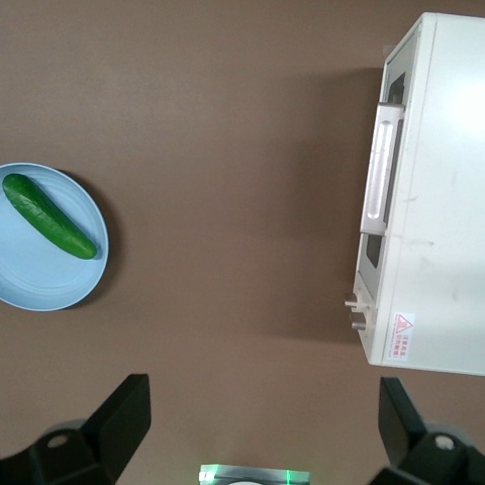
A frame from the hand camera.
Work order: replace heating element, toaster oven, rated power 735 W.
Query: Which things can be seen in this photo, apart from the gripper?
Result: Cucumber, blue plate, white toaster oven, partly visible object with green lights
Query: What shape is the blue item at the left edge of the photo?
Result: Round
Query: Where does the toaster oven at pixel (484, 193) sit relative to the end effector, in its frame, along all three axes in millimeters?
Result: 194 millimeters right; 72 millimeters up; 241 millimeters forward
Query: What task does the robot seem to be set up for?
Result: It seems to be set up to handle the cucumber, perhaps to put it in the toaster oven.
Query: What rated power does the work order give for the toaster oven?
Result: The work order gives a rated power of 735 W.
